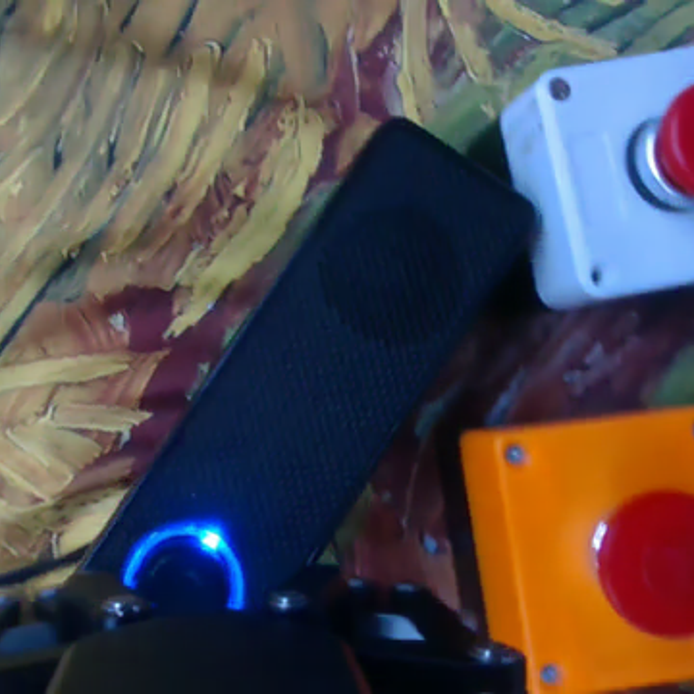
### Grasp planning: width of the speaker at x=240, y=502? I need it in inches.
2.2

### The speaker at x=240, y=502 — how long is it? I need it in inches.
6.4

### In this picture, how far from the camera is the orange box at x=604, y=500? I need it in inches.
10.3

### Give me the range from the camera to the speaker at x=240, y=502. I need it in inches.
10.5

